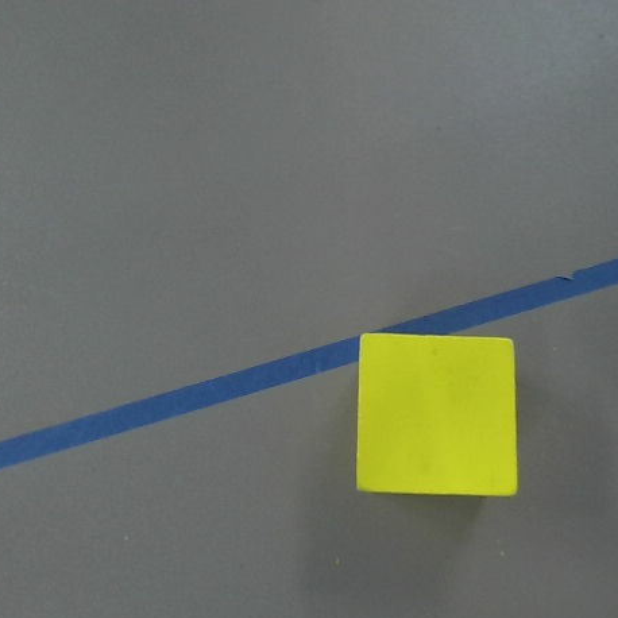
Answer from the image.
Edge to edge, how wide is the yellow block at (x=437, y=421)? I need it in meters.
0.05 meters

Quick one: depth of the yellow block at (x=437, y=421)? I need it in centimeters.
19 centimeters

